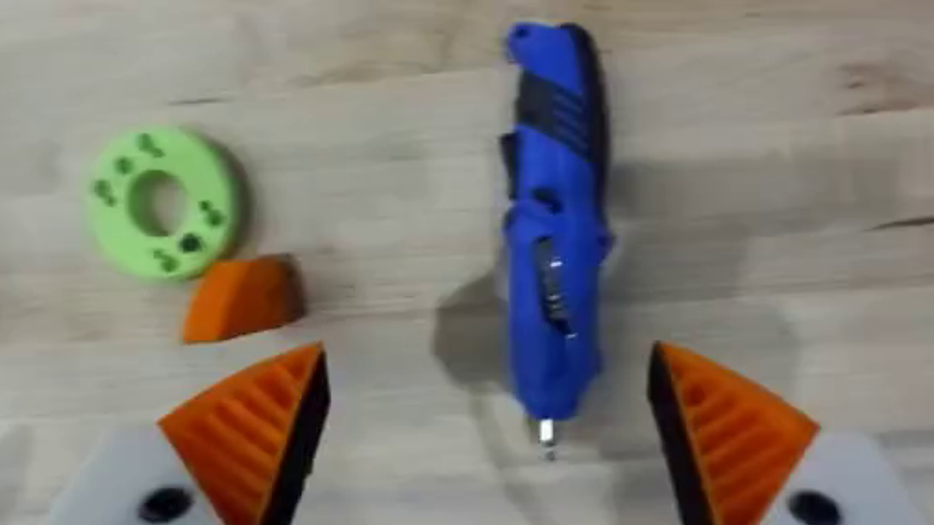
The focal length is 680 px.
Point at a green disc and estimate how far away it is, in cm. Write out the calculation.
Location: (158, 154)
Edge pixels: (162, 128), (162, 278)
Size in the image = 278 − 128 = 150 px
Actual size ≈ 8.4 cm
Distance = focal length × actual size / size in the image = 680 × 8.4 / 150 = 38.1 cm
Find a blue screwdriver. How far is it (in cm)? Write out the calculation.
Location: (557, 141)
Edge pixels: (507, 241), (611, 239)
Size in the image = √((611 − 507)² + (241 − 239)²) = 104 px
Actual size ≈ 5.3 cm
Distance = focal length × actual size / size in the image = 680 × 5.3 / 104 = 34.7 cm
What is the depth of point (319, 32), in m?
0.38
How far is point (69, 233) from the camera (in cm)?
41.3
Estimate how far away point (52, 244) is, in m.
0.41
